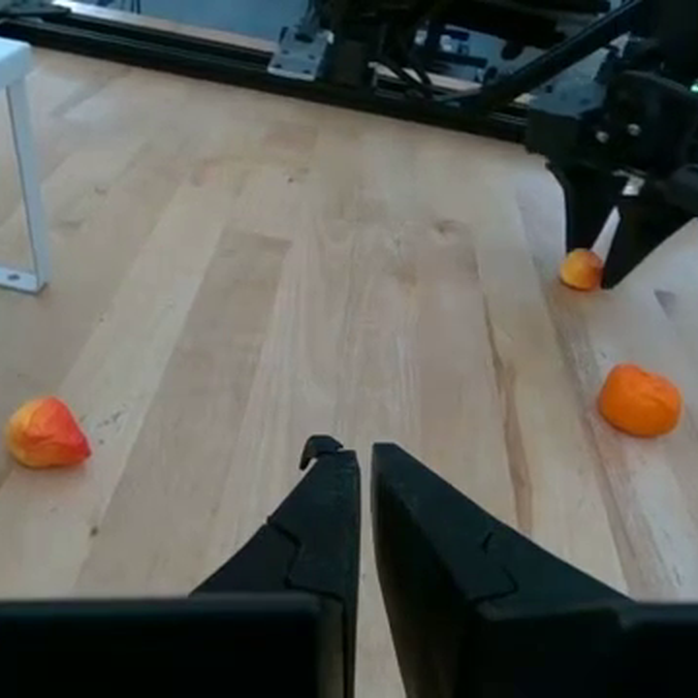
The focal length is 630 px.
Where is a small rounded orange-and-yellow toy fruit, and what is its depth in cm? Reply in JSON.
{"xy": [45, 437], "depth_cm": 26.7}
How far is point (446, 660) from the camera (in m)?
0.067
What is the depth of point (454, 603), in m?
0.063
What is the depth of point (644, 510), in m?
0.314
